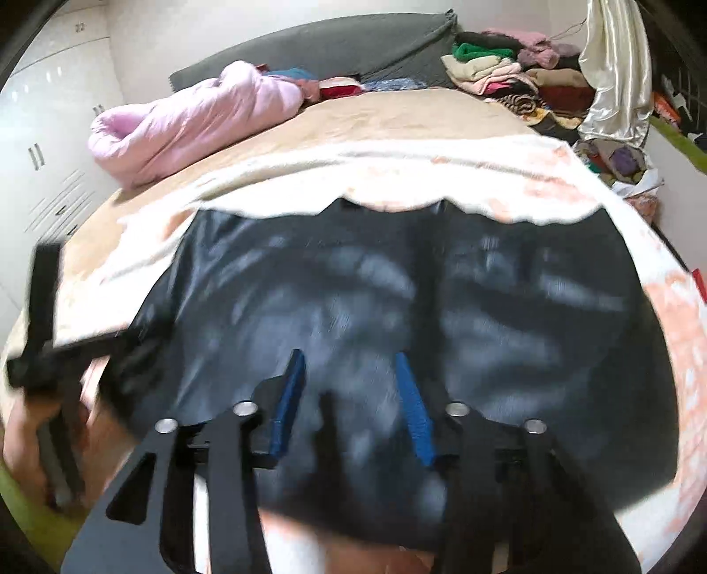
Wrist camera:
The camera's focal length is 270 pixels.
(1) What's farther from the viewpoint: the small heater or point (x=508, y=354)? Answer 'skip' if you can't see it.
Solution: skip
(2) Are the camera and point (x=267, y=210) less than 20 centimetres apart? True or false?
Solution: False
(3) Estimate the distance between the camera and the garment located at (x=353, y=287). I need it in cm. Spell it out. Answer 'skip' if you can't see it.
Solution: Nineteen centimetres
